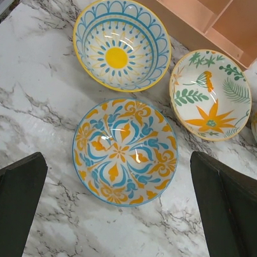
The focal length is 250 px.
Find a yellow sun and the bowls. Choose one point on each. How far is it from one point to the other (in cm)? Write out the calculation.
Yellow sun: pixel (116, 58), depth ~ 34.3 cm
Bowls: pixel (211, 97), depth ~ 37.2 cm
Offset in the image plane ~ 15.0 cm
Depth offset = 37.2 - 34.3 = 2.9 cm
Straight-line distance = sqrt(offset in the image plane**2 + depth offset**2) = sqrt(15.0**2 + 2.9**2) = 15.3 cm
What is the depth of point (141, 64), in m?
0.343
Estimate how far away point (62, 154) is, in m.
0.311
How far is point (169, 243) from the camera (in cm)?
32.6
